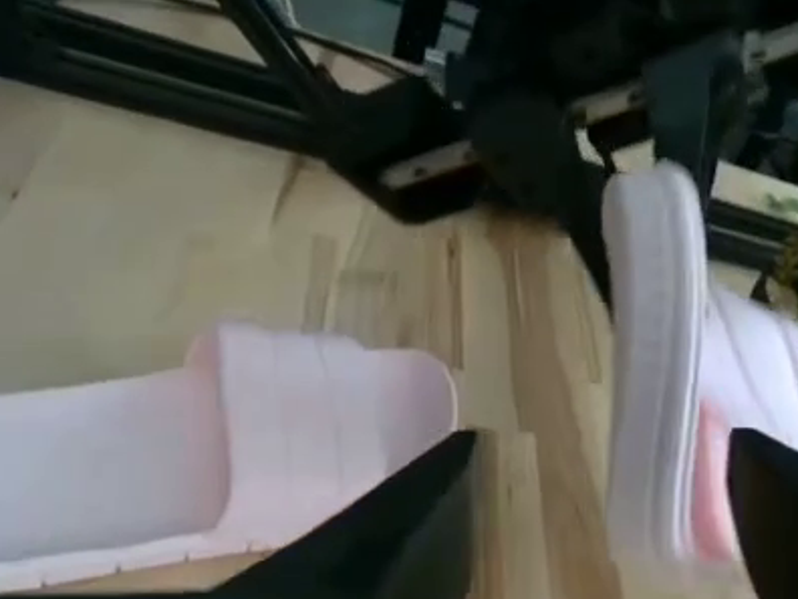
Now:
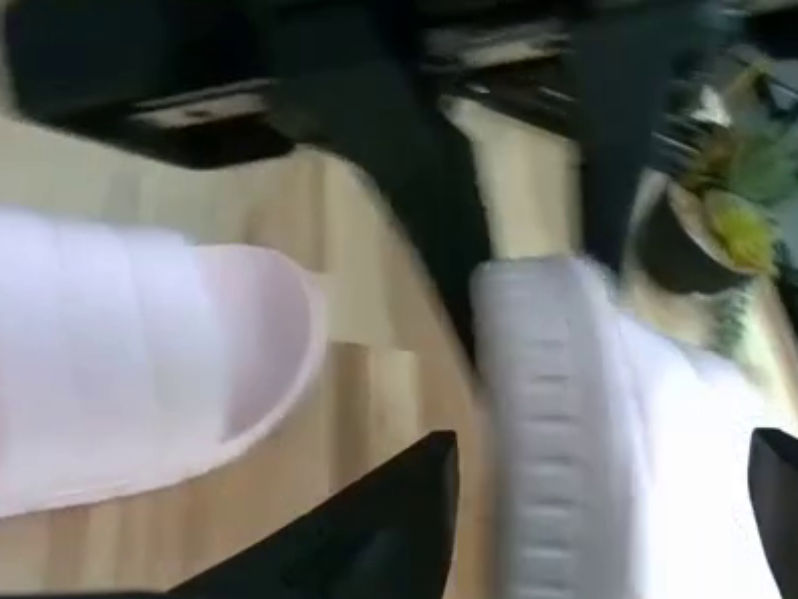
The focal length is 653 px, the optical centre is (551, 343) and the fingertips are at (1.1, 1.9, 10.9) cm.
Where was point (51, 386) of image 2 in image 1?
[269, 447]
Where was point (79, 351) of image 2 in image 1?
[287, 425]
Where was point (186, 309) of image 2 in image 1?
[360, 396]
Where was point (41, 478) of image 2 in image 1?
[260, 518]
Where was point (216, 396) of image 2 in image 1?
[379, 461]
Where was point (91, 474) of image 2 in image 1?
[292, 517]
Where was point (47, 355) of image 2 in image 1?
[267, 427]
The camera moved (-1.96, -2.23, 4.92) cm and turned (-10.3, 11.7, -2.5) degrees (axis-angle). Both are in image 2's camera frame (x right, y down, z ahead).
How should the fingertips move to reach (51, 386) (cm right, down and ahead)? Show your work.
Same point in image 1: (269, 447)
Lens distortion: small
Corrected for the turn = (269, 447) rotated by (10.3, -11.7, 2.5) degrees = (95, 317)
Disparity in y = 317 - 386 = -69 px
Pixels from centre = 317 - 343 = -26 px
Depth = (focal length × move down - pixels from centre × move ahead) / disparity = (653 × (-2.23) - (-26) × 4.92) / (-69) = (-1456.19 - (-127.92)) / (-69) = -1328.27 / (-69) = 19.3 cm
Right of the camera ≈ -15.0 cm
Down from the camera ≈ 1.3 cm
Offset = (right, down, depth) - fingertips = (-15.0, 1.3, 19.3) - (1.1, 1.9, 10.9) = (-16.1, -0.6, 8.4) cm
Is that point where the fingertips would close? no
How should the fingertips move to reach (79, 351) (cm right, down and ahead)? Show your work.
Same point in image 1: (287, 425)
Lens distortion: small
Corrected for the turn = (287, 425) rotated by (10.3, -11.7, 2.5) degrees = (116, 293)
Disparity in y = 293 - 351 = -58 px
Pixels from centre = 293 - 343 = -50 px
Depth = (focal length × move down - pixels from centre × move ahead) / disparity = (653 × (-2.23) - (-50) × 4.92) / (-58) = (-1456.19 - (-246)) / (-58) = -1210.19 / (-58) = 20.9 cm
Right of the camera ≈ -15.3 cm
Down from the camera ≈ 0.3 cm
Offset = (right, down, depth) - fingertips = (-15.3, 0.3, 20.9) - (1.1, 1.9, 10.9) = (-16.4, -1.6, 10.0) cm
Is that point where the fingertips would close? no
